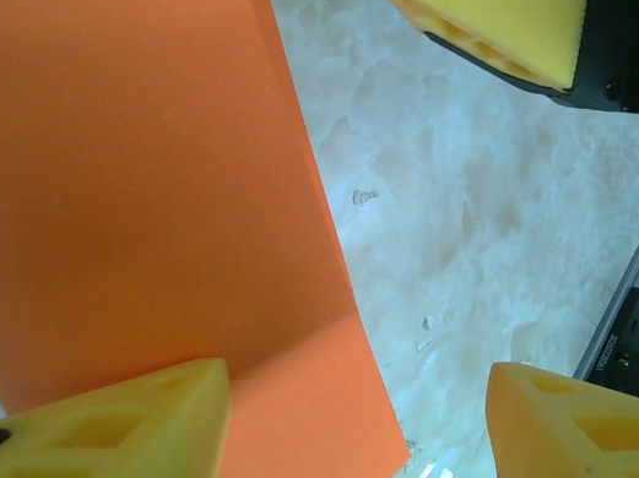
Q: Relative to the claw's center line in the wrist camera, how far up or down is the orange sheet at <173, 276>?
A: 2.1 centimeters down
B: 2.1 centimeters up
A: B
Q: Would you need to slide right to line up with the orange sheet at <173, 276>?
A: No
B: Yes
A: A
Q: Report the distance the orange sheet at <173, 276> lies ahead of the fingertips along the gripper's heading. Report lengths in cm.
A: 0.6 centimeters
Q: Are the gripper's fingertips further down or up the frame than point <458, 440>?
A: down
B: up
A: B
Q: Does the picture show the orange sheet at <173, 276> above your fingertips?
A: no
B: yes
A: B
